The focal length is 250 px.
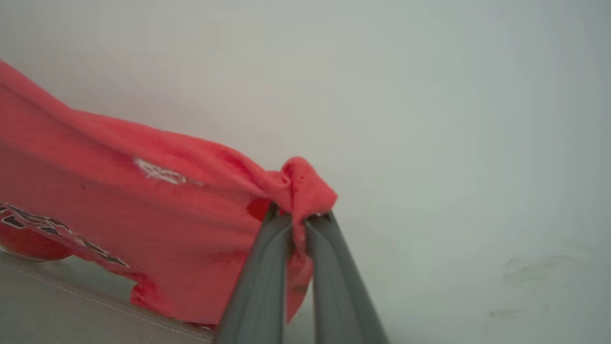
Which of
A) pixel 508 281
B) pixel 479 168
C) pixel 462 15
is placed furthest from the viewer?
pixel 508 281

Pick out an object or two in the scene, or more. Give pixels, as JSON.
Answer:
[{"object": "garment", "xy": [121, 192]}]

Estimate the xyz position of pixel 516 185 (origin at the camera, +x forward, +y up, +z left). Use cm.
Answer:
(27.9, -1.4, -23.3)

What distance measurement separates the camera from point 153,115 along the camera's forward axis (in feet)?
0.904

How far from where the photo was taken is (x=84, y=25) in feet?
0.782

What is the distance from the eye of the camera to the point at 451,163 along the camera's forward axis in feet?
0.900

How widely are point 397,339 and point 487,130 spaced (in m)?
0.351

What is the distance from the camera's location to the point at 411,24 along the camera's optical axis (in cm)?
22.0

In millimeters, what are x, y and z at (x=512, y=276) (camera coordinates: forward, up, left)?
(338, -140, -277)

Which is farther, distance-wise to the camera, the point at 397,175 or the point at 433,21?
the point at 397,175

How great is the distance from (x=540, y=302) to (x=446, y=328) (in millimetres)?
135

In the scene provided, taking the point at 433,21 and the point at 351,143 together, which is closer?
the point at 433,21

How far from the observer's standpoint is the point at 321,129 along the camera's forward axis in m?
0.268

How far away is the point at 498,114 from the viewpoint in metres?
0.248

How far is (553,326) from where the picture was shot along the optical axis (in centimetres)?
37.8

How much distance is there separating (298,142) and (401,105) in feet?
0.365

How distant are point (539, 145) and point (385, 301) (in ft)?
0.907

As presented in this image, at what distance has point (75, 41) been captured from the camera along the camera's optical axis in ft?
0.806
